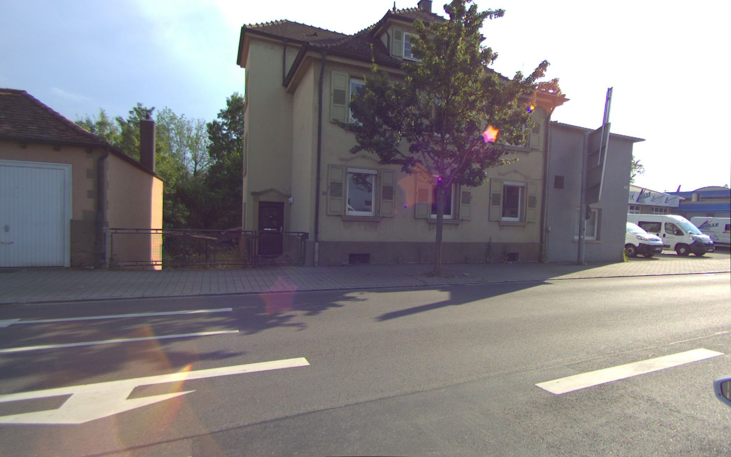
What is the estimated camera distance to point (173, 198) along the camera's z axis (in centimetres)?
3272

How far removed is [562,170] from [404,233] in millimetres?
7960

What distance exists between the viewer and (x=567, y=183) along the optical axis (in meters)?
16.2

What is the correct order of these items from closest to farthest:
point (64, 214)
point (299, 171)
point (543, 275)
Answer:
point (64, 214)
point (543, 275)
point (299, 171)

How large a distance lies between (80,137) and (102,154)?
0.62 meters

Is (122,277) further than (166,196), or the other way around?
(166,196)

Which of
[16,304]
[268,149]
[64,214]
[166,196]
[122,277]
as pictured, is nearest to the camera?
[16,304]

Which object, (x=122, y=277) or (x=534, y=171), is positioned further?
(x=534, y=171)

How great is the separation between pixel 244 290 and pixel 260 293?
1.67 feet

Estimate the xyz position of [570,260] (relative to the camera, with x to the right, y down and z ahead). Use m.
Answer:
(8.36, 1.16, 15.45)

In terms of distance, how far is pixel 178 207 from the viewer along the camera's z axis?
1238 inches

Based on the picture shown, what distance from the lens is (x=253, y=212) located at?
14647 mm

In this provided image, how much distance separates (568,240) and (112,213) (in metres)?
17.2

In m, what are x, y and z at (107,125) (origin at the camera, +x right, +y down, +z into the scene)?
(-22.26, -8.69, 32.01)

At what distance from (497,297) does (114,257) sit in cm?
1028

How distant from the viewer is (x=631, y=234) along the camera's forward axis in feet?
66.1

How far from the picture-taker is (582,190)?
50.7 ft

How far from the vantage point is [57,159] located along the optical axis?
9.50 meters

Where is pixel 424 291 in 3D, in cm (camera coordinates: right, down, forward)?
(127, 129, 841)

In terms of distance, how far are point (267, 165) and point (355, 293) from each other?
863cm

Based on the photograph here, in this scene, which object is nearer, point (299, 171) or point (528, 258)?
point (299, 171)

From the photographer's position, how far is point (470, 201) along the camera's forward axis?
564 inches

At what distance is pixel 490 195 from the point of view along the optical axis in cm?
1463
